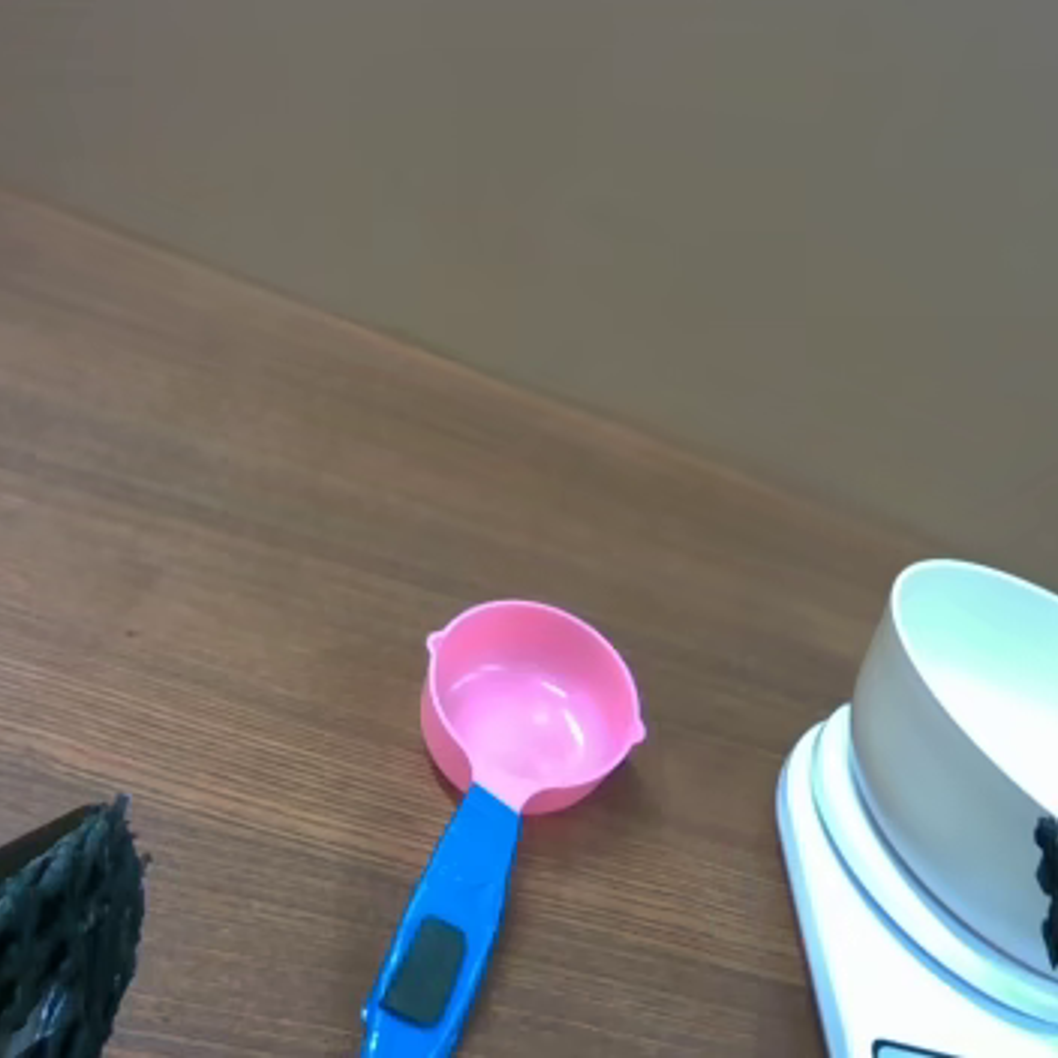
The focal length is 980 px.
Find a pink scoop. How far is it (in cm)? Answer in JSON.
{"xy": [530, 698], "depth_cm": 36.6}
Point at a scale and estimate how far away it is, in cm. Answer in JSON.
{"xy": [924, 993], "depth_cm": 30.5}
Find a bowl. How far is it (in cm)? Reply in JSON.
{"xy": [1029, 722], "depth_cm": 40.6}
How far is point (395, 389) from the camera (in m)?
0.55
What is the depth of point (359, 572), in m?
0.40
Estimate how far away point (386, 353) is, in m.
0.58
